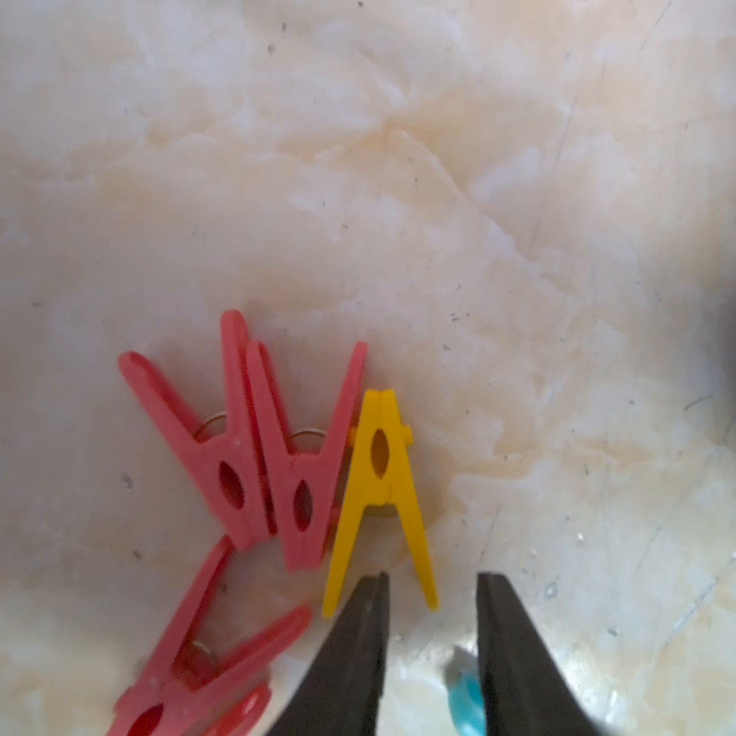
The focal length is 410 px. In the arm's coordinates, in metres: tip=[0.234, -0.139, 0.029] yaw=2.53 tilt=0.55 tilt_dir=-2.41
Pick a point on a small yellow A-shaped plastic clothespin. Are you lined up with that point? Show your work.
Small yellow A-shaped plastic clothespin: at (384, 484)
Spot straight below the gripper: (421, 565)
Offset right in the image ~ -0.010 m
Offset up in the image ~ 0.021 m
Image right, in the arm's axes = (cos(yaw), sin(yaw)) = (cos(2.53), sin(2.53)) = (-0.819, 0.574)
Image up, in the arm's axes = (-sin(yaw), cos(yaw)) = (-0.574, -0.819)
Move = offset right * image right + offset up * image up = -0.010 * (-0.819, 0.574) + 0.021 * (-0.574, -0.819) = (-0.004, -0.023) m
Target = tip + move = (0.234, -0.139) + (-0.004, -0.023) = (0.230, -0.162) m
Distance to move = sqrt((-0.004)**2 + (-0.023)**2) = 0.023 m
Lined up (within 0.02 m)? 0.023 >= 0.02, so no
